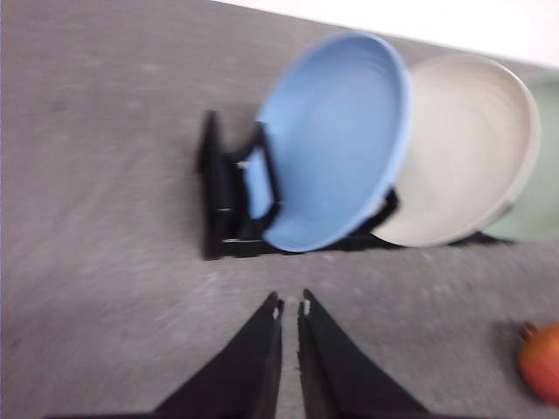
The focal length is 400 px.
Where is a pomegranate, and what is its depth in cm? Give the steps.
Location: (538, 358)
Endpoints: (538, 329), (538, 395)
Size in pixels = 395 − 329 = 66 px
Physical size ≈ 6.1 cm
Depth = focal length × physical size ÷ size in pixels = 400 × 6.1 ÷ 66 = 37.0 cm
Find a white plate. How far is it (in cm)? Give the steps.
Location: (468, 163)
Endpoints: (443, 243), (486, 60)
Size in pixels = √((486 − 443)² + (243 − 60)²) = 188 px
Physical size ≈ 18.6 cm
Depth = focal length × physical size ÷ size in pixels = 400 × 18.6 ÷ 188 = 39.6 cm
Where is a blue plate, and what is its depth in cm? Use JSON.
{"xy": [334, 115], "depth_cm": 38.7}
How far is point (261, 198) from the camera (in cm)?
40.9
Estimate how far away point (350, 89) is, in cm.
37.4
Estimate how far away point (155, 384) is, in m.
0.30
